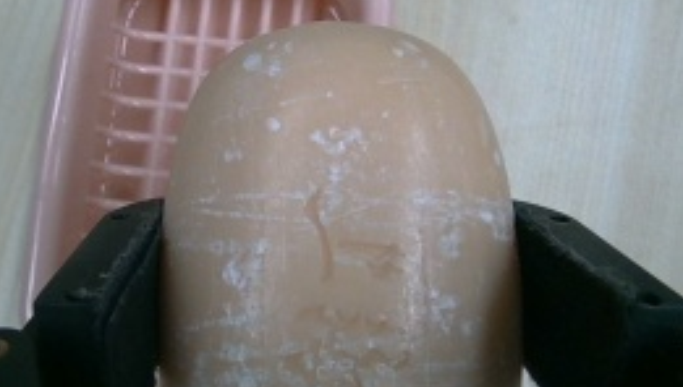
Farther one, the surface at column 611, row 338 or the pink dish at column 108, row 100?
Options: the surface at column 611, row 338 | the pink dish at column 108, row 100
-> the pink dish at column 108, row 100
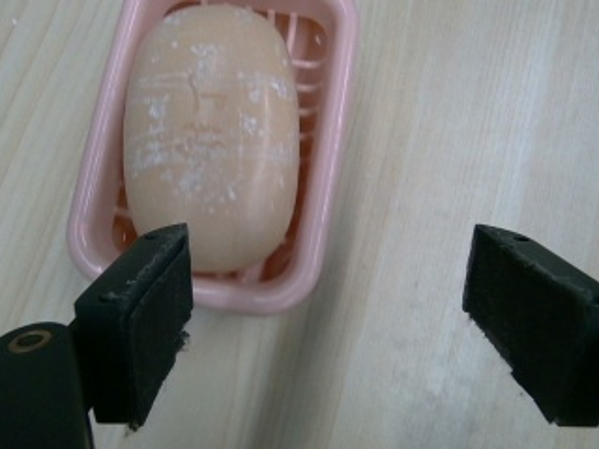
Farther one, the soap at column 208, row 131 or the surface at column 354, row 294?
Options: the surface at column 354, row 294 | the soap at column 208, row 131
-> the surface at column 354, row 294
